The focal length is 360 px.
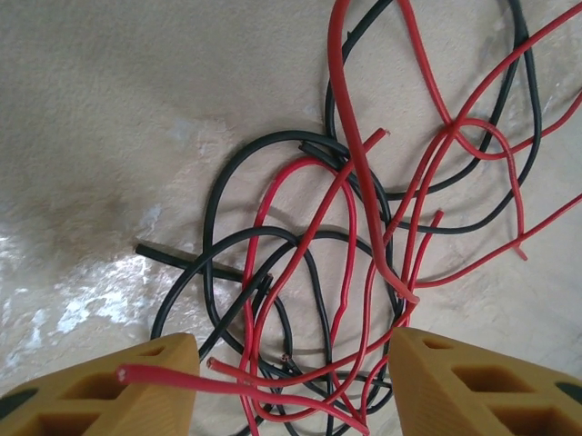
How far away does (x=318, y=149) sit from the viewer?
0.12 metres

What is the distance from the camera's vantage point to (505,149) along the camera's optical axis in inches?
6.81

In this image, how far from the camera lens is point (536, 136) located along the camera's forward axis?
181mm

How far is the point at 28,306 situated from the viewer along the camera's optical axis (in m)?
0.10

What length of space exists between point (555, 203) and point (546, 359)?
26.2 centimetres

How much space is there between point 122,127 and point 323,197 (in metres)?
0.08

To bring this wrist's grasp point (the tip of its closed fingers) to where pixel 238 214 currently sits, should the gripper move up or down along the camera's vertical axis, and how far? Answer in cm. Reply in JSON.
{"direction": "up", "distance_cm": 3.5}

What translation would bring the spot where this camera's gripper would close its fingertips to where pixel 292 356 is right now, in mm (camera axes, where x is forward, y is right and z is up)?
(78, 2, -34)

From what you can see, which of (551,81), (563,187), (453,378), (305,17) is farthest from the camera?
(563,187)

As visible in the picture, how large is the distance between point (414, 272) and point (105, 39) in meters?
0.16

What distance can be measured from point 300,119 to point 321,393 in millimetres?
149

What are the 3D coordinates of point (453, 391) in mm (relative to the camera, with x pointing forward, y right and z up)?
(62, 29, -31)

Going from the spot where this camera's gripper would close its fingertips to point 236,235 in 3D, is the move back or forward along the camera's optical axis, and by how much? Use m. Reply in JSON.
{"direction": "forward", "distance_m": 0.023}

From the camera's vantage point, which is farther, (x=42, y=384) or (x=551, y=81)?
(x=551, y=81)

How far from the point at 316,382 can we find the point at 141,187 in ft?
0.47

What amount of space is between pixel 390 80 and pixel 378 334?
0.14 meters

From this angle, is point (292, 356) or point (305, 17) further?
point (292, 356)

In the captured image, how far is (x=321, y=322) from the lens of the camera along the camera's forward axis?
170mm

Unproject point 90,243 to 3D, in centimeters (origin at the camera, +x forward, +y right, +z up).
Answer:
(10.3, -5.8, -0.8)

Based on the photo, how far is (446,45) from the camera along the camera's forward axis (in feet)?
0.46

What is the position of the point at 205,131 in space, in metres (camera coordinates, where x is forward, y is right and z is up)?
(0.106, -0.025, 0.025)

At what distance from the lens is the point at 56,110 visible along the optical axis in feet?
0.28

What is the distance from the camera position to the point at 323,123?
0.13 meters

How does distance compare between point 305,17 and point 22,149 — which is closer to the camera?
point 22,149

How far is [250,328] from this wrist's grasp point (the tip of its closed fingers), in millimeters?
46

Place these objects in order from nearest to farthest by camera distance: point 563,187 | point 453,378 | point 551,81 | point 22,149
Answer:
1. point 453,378
2. point 22,149
3. point 551,81
4. point 563,187

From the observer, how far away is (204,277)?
0.12 metres
